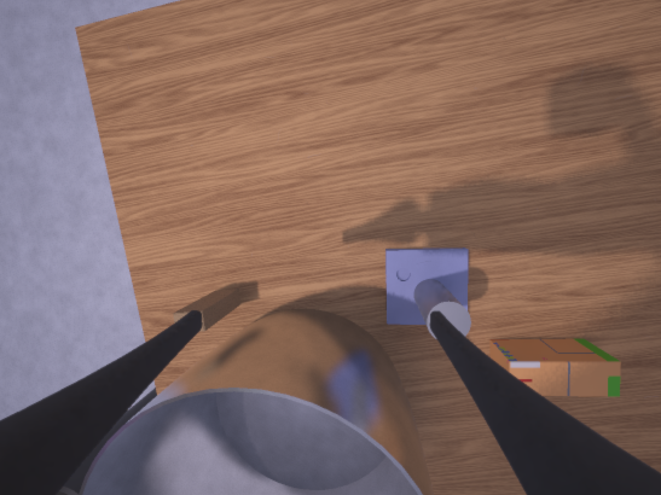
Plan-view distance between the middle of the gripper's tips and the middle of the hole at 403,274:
56 millimeters
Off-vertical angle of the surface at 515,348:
0°
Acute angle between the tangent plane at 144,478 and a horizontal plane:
89°
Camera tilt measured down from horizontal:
78°
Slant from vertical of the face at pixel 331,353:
2°
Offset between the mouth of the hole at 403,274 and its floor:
4 millimeters
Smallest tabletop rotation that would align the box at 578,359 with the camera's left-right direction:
3°
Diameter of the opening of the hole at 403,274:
13 millimeters
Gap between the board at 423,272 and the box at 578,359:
29 millimeters
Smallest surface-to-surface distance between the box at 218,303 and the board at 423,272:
145 millimeters
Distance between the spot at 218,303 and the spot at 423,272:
183 millimeters
